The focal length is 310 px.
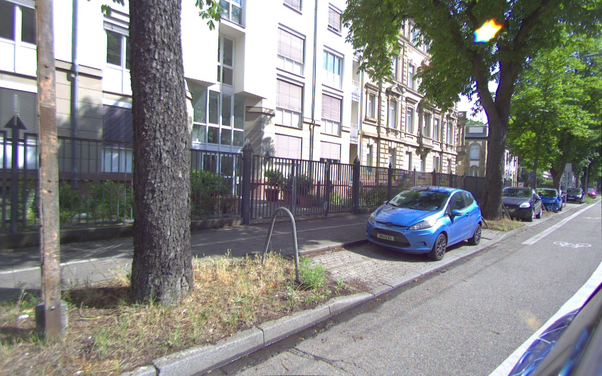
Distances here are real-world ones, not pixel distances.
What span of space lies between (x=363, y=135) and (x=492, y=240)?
1524 centimetres

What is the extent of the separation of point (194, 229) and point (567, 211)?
76.1 feet

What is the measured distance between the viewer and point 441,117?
32.6 metres

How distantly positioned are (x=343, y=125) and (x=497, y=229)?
13.0 meters

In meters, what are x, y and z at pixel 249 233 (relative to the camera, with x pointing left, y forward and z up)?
(1.15, 7.49, -1.14)

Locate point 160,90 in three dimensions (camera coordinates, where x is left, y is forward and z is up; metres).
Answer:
(1.37, 3.12, 0.91)

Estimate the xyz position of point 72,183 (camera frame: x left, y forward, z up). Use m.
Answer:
(4.44, 6.16, 0.02)

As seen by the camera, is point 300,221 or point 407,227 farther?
point 300,221

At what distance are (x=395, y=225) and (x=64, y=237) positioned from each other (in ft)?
21.4

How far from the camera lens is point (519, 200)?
45.1 feet

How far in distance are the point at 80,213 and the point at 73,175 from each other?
2.46 ft

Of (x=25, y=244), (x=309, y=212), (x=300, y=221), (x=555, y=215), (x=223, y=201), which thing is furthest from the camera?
(x=555, y=215)

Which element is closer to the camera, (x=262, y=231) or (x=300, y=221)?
(x=262, y=231)

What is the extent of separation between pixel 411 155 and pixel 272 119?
1661cm

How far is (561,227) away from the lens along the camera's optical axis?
1194cm

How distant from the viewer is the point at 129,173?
12066mm

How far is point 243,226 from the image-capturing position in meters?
8.47

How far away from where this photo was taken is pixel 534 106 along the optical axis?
56.5 feet

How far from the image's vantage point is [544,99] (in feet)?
53.0

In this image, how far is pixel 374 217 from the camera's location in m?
7.02

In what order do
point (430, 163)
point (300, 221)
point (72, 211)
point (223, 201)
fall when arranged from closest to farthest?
point (72, 211), point (223, 201), point (300, 221), point (430, 163)

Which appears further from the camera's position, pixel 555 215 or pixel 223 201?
pixel 555 215

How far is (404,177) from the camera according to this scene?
1555 centimetres
